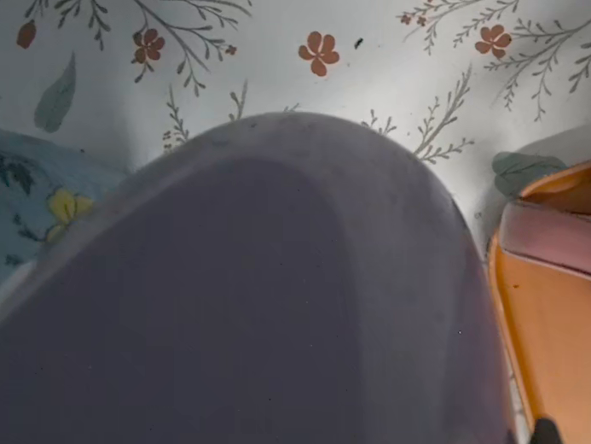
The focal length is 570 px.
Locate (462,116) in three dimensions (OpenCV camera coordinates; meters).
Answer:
(0.069, -0.040, 0.234)

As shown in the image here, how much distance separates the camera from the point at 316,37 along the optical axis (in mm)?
249

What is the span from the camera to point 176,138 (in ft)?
0.882

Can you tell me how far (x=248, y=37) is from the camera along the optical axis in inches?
10.13

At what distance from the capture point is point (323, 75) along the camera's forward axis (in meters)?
0.249

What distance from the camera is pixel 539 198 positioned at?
221 mm

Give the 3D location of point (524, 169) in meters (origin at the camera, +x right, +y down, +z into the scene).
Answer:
(0.094, -0.019, 0.228)

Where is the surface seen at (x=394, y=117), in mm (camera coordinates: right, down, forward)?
(41, -41, 242)

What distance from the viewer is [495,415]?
0.074m

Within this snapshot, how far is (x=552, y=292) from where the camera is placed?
0.225 meters

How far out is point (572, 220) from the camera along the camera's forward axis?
15.5 centimetres

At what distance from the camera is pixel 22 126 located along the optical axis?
0.939ft
